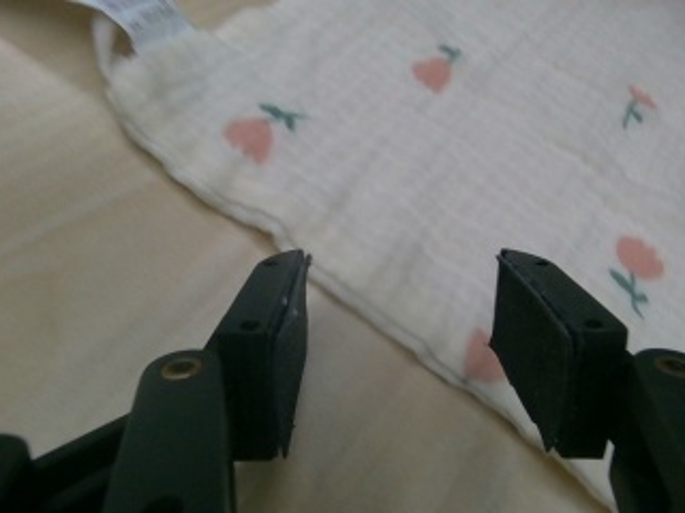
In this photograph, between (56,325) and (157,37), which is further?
(157,37)

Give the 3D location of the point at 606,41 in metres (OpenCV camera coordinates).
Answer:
(0.125, -0.102, 0.215)

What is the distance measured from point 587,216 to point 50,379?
6.64 inches

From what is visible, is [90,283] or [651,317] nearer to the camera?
[90,283]

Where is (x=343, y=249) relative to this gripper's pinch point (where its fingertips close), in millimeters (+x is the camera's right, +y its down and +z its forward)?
(-13, -10, 25)

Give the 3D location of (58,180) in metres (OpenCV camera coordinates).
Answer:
(-0.080, -0.021, 0.133)

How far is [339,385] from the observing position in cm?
12.0

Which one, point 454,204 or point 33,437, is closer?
point 33,437

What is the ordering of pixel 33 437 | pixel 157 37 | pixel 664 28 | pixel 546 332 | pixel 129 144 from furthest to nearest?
pixel 664 28, pixel 157 37, pixel 129 144, pixel 33 437, pixel 546 332

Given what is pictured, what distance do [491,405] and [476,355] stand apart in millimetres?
14

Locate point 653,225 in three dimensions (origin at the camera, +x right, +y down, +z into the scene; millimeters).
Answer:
(114, -11, 165)

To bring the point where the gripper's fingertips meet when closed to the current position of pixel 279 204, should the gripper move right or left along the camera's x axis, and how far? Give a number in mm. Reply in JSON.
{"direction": "left", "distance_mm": 32}

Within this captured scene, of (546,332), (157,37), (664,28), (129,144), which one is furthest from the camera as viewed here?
(664,28)

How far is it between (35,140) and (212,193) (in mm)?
53

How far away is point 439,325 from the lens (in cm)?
13.2

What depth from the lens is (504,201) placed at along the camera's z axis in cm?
15.8

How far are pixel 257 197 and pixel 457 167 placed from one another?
70 mm

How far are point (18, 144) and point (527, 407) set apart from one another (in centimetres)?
15.0

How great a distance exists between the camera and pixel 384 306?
0.132 m

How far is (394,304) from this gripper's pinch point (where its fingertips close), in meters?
0.021

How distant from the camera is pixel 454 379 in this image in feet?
0.413

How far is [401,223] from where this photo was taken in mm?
146

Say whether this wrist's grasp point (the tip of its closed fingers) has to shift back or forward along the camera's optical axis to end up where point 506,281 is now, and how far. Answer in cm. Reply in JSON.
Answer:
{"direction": "back", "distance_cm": 2.0}

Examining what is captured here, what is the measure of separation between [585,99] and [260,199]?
0.145 m

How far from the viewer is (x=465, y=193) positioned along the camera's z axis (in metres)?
0.157

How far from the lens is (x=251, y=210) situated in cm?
13.9

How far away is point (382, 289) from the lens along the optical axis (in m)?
0.134
